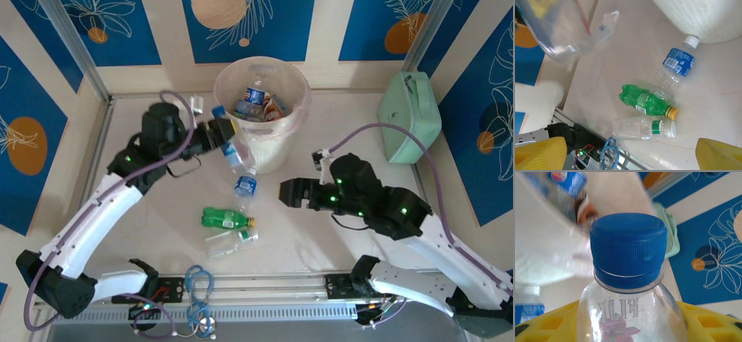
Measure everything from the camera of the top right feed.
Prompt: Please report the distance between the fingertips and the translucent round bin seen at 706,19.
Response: 0.270 m

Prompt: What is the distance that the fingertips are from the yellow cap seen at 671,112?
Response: 0.264 m

